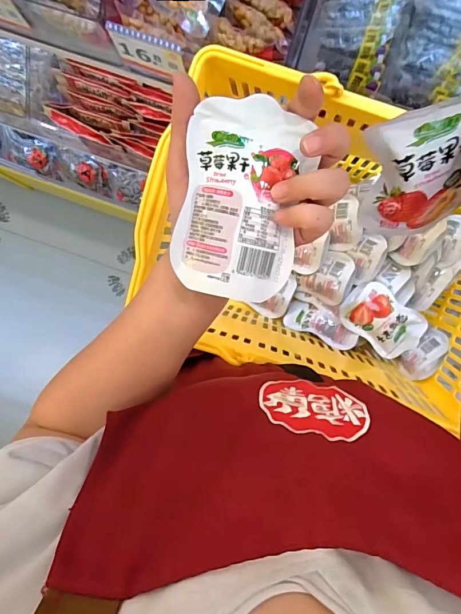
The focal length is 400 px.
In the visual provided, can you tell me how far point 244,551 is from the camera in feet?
0.56

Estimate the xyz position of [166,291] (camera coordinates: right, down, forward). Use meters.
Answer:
(-0.049, -0.012, 0.307)

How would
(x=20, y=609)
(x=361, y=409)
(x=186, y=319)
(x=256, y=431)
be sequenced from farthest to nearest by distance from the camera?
(x=186, y=319)
(x=361, y=409)
(x=256, y=431)
(x=20, y=609)

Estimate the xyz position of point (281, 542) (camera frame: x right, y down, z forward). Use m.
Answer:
(0.022, 0.100, 0.171)

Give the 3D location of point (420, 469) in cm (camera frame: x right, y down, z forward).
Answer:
(11.3, 9.6, 23.9)

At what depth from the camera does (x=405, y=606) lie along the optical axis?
0.557 ft

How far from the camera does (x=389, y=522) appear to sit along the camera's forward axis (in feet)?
0.61

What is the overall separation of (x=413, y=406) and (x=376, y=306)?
0.508 ft

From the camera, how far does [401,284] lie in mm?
589

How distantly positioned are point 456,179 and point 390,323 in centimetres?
32.4

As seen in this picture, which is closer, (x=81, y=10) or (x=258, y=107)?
(x=258, y=107)

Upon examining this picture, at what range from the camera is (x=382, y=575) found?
0.18m

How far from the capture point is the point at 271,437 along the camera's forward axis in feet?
0.78

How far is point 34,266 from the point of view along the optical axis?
5.156 ft

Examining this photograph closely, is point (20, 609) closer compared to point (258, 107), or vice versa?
point (20, 609)

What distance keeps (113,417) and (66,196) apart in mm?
1430

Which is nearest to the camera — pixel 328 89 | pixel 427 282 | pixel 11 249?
pixel 328 89

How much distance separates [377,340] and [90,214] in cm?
130.3

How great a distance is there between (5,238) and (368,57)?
1432mm

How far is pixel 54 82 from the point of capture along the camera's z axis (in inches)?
30.27

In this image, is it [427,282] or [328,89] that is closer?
[328,89]

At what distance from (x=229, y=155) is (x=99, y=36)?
0.38 m

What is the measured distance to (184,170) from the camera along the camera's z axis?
265 mm
